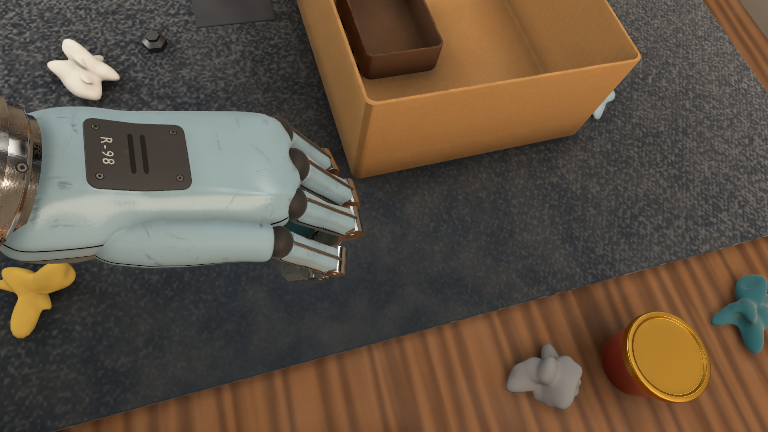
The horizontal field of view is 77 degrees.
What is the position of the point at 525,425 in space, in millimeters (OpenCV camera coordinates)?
(138, 205, 476)

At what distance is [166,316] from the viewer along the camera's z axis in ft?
1.523

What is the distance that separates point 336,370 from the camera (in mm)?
472

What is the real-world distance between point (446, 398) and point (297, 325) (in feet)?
0.532

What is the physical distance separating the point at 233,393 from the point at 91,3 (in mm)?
505

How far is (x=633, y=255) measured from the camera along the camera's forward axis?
0.566 meters

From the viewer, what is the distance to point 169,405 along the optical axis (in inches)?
17.29

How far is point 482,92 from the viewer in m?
0.464

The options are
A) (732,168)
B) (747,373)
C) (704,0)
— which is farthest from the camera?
(704,0)

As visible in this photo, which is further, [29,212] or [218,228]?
[218,228]

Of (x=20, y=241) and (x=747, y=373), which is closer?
(x=20, y=241)

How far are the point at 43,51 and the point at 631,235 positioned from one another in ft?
2.361

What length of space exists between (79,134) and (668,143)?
67.3 centimetres

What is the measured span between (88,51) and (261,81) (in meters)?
0.190

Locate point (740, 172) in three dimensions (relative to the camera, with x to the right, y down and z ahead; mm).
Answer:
(469, -57, 642)

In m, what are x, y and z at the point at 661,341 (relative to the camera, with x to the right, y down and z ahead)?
(0.266, 0.120, 0.467)

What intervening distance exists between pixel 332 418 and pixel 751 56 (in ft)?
2.646

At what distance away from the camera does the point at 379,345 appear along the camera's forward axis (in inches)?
19.21

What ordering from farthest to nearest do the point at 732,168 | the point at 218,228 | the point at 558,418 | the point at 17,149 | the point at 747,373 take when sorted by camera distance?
the point at 732,168 > the point at 747,373 > the point at 558,418 > the point at 218,228 > the point at 17,149

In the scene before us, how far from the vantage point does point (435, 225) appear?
0.545 m

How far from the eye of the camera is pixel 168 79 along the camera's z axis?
0.574 meters

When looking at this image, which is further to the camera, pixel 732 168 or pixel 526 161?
pixel 732 168

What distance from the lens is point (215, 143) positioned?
0.758 ft
